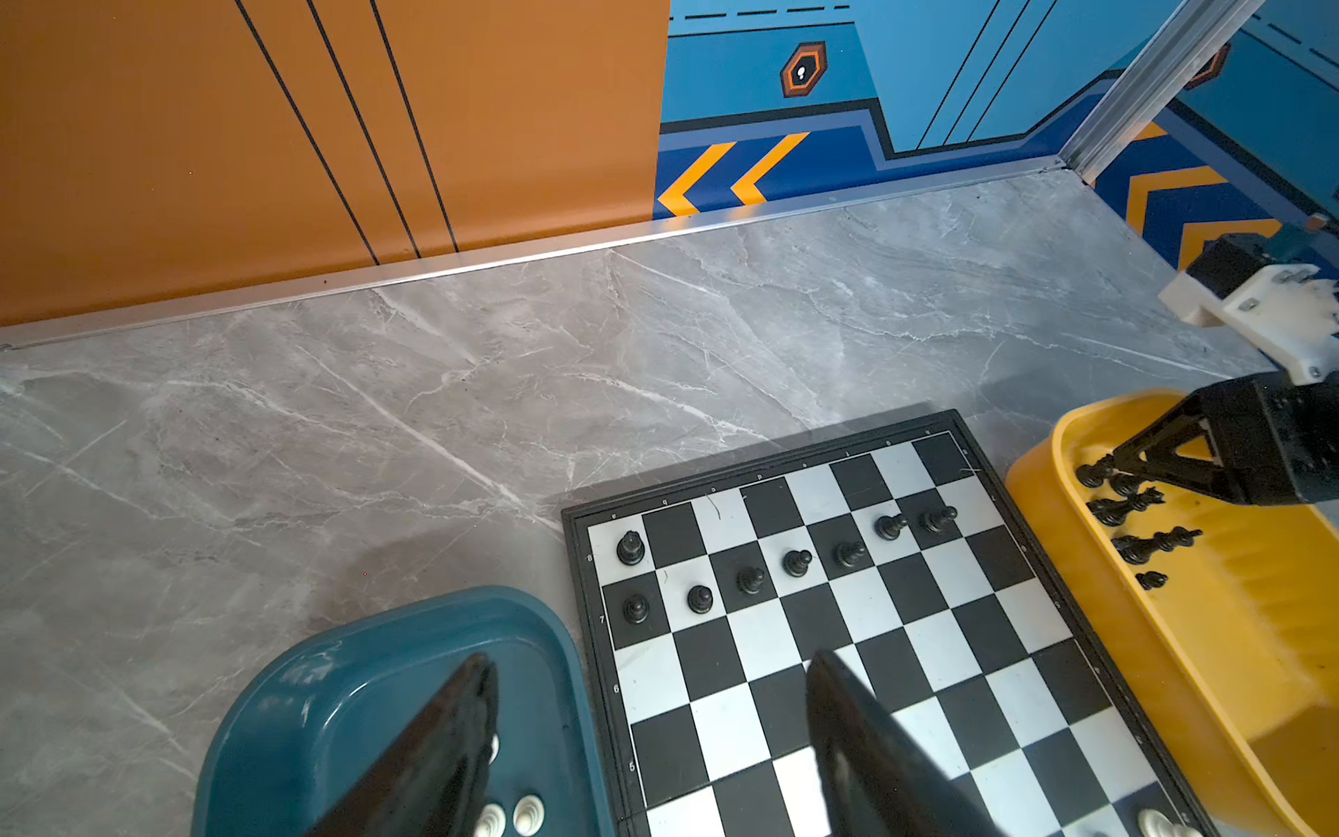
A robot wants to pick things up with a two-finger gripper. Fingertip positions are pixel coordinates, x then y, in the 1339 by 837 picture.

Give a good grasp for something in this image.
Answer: [[600, 543], [663, 555]]

